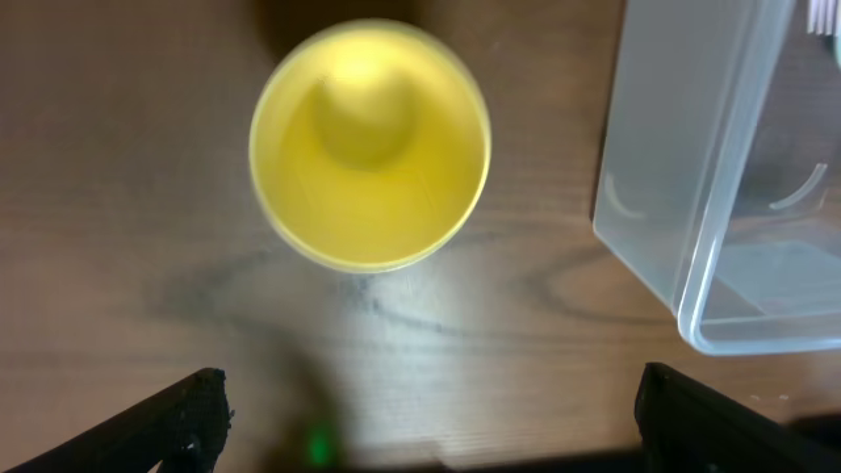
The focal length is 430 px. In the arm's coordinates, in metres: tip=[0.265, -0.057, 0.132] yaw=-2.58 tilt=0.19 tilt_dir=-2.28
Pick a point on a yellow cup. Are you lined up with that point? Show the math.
Yellow cup: at (369, 146)
Going straight down, the gripper lands at: (392, 269)
Error right in the picture: about -0.002 m
Error up in the picture: about 0.027 m
Picture right, in the arm's axes = (cos(yaw), sin(yaw)) = (cos(-2.58), sin(-2.58)) = (-0.846, -0.533)
Picture up, in the arm's axes = (-sin(yaw), cos(yaw)) = (0.533, -0.846)
Move = error right * picture right + error up * picture up = -0.002 * (-0.846, -0.533) + 0.027 * (0.533, -0.846) = (0.016, -0.022) m
New position = tip + move = (0.265, -0.057) + (0.016, -0.022) = (0.281, -0.079) m
Distance to move = sqrt(0.016^2 + (-0.022)^2) = 0.027 m
Lined up (within 0.02 m)? 0.027 >= 0.02, so no
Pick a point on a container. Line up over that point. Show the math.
Container: at (716, 218)
Going straight down, the gripper lands at: (392, 269)
Error right in the picture: about 0.120 m
Error up in the picture: about 0.014 m
Picture right, in the arm's axes = (cos(yaw), sin(yaw)) = (cos(-2.58), sin(-2.58)) = (-0.846, -0.533)
Picture up, in the arm's axes = (-sin(yaw), cos(yaw)) = (0.533, -0.846)
Move = error right * picture right + error up * picture up = 0.120 * (-0.846, -0.533) + 0.014 * (0.533, -0.846) = (-0.094, -0.076) m
New position = tip + move = (0.265, -0.057) + (-0.094, -0.076) = (0.171, -0.133) m
Distance to move = sqrt((-0.094)^2 + (-0.076)^2) = 0.121 m
Lined up already (within 0.02 m)? 0.121 >= 0.02, so no
